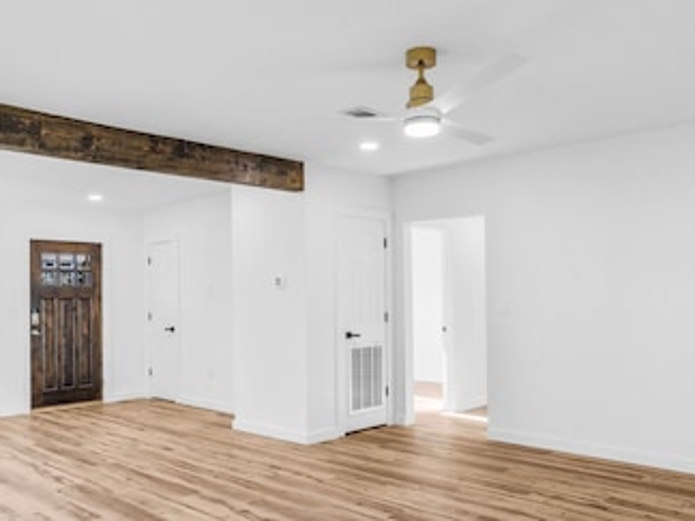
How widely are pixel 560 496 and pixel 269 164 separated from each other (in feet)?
11.7

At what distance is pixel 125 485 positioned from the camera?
4603 mm

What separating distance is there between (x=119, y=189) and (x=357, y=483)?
442cm

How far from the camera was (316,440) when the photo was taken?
595 centimetres

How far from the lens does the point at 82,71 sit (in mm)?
3627

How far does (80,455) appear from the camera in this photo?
5.51 meters

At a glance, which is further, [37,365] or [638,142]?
[37,365]

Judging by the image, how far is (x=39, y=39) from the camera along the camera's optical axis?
10.5 feet

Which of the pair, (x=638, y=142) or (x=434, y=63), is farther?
(x=638, y=142)

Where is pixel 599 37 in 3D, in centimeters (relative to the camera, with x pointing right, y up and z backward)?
(123, 108, -330)

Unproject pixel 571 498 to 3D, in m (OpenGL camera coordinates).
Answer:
(1.49, -1.60, -4.26)

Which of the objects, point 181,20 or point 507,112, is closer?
point 181,20

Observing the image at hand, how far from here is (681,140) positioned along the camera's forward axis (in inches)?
200

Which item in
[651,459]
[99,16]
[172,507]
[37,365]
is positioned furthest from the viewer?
[37,365]

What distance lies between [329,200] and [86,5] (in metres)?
3.66

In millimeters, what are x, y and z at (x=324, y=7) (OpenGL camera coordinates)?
(-102, 1087, -2903)

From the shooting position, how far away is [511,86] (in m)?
4.02

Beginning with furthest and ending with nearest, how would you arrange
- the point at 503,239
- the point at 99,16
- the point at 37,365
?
1. the point at 37,365
2. the point at 503,239
3. the point at 99,16

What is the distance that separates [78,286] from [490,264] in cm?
534

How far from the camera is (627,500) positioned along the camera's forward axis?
13.8ft

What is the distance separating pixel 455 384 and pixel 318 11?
5468 mm

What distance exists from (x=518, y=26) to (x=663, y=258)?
111 inches

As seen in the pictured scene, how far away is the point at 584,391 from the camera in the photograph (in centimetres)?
546
